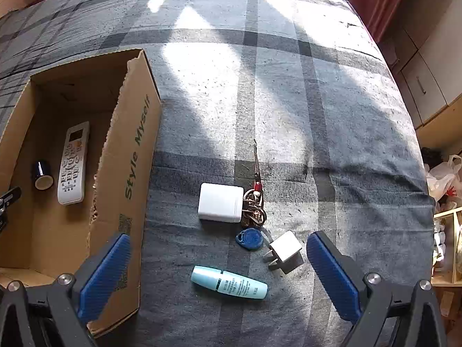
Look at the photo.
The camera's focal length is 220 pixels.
Tell me how wide the white charger block at 221,202 is.
Answer:
Around 5.0 cm, I'd say.
What's the camera's distance to the white air-conditioner remote at 72,164?
Answer:
About 25.3 cm from the camera.
